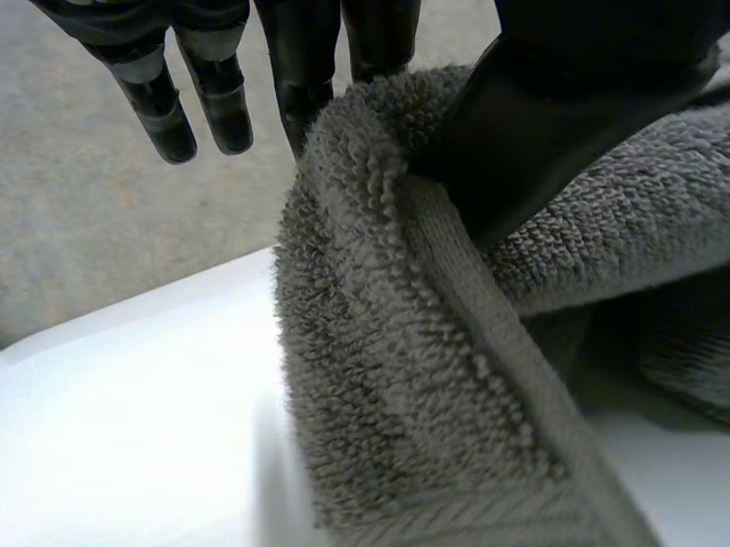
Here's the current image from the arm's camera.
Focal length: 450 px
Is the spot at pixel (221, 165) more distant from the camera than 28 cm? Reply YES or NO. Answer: YES
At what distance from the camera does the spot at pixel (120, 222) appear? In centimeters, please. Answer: 66.8 cm
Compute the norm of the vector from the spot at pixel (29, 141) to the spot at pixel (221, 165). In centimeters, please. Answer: 25.4 cm
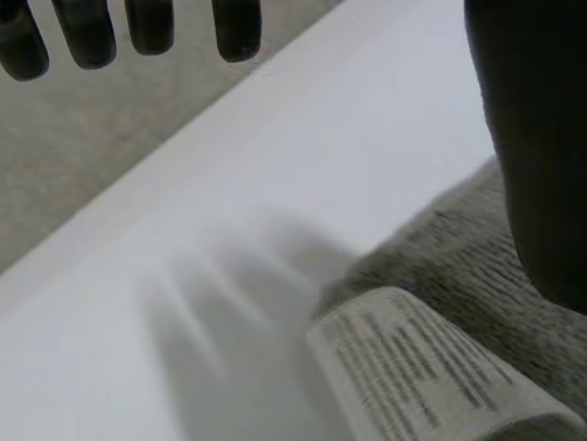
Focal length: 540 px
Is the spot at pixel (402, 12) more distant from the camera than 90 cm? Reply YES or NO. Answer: NO
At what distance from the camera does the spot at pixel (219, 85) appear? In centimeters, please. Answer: 56.1 cm
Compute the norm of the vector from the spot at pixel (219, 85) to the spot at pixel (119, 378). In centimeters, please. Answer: 37.9 cm
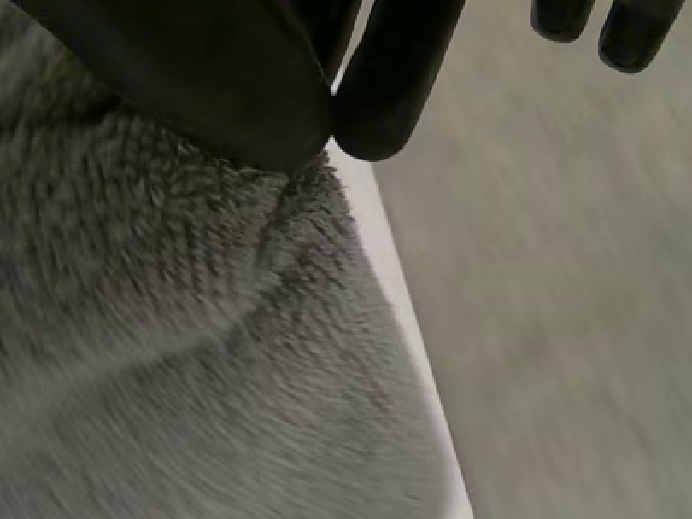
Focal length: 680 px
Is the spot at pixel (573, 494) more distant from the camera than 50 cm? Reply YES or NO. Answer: YES
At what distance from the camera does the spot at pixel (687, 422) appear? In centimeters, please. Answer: 56.7 cm
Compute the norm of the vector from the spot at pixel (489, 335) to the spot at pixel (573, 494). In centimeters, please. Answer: 16.2 cm
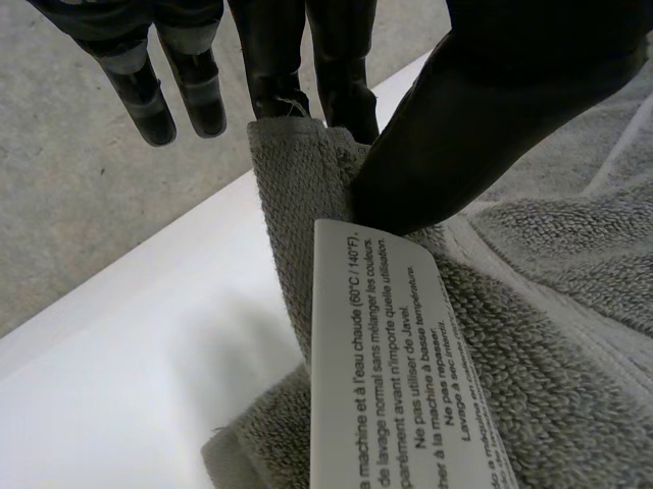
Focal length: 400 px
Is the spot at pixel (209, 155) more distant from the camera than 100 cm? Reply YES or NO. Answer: NO
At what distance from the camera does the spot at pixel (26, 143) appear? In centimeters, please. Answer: 44.3 cm
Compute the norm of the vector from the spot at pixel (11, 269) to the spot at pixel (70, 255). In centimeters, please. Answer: 6.0 cm
